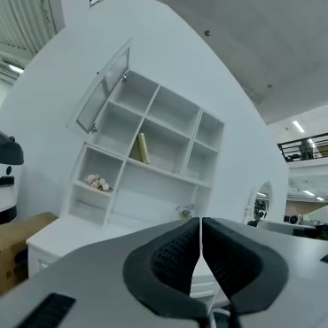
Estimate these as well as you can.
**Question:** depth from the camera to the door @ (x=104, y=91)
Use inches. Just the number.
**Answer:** 29.9

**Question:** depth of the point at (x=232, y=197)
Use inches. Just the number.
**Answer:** 54.8

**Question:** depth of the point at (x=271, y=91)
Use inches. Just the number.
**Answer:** 143.3

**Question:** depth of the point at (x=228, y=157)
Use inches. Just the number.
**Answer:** 55.9

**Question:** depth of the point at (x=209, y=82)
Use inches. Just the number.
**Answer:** 57.4

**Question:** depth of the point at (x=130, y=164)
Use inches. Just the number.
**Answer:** 46.0

